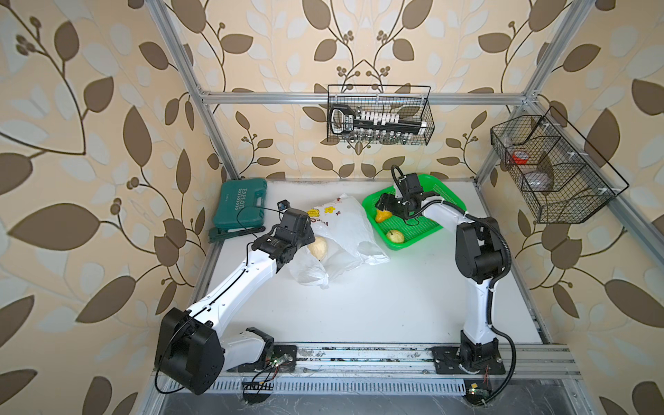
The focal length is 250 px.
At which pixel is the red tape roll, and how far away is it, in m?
(521, 157), 0.827 m
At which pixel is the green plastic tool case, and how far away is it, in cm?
(240, 204), 108.2 cm
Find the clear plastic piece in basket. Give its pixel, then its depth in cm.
(537, 179), 81.4 cm
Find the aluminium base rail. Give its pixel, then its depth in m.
(318, 369), 0.744 m
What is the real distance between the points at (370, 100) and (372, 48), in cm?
16.3
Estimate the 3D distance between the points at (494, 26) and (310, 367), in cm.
117.2
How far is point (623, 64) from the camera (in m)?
0.625
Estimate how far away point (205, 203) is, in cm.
102.6
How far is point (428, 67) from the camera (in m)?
0.875
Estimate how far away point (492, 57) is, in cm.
84.3
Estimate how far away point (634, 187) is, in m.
0.601
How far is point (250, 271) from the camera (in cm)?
51.2
